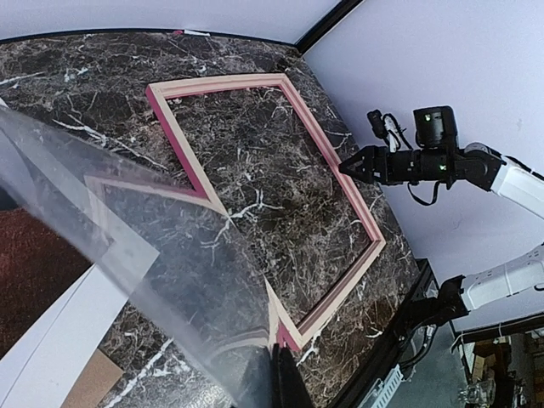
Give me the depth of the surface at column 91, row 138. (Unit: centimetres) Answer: 31.7 centimetres
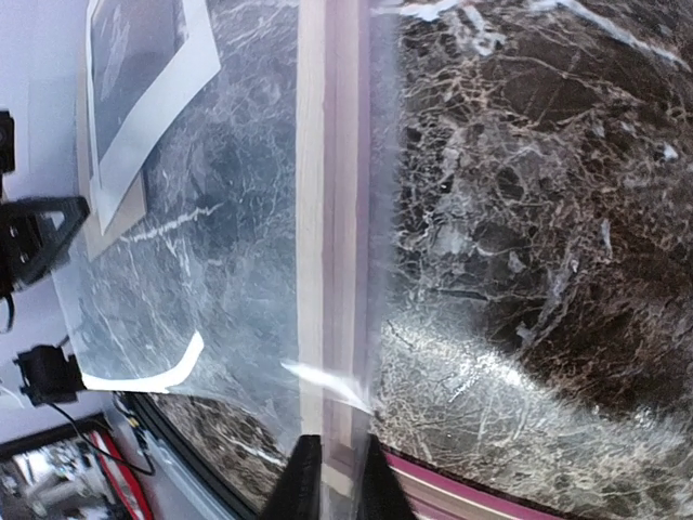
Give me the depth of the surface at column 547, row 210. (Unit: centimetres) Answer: 9.9 centimetres
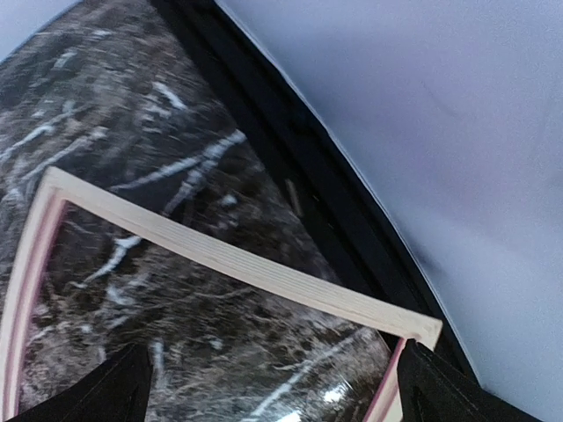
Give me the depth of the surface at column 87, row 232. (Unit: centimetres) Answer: 21.3 centimetres
